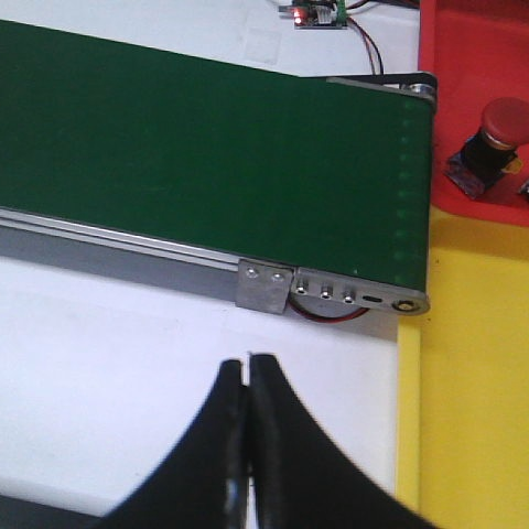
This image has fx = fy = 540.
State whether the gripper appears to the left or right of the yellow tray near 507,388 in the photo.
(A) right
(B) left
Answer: (B)
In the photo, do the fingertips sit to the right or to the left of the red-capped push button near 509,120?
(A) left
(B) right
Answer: (A)
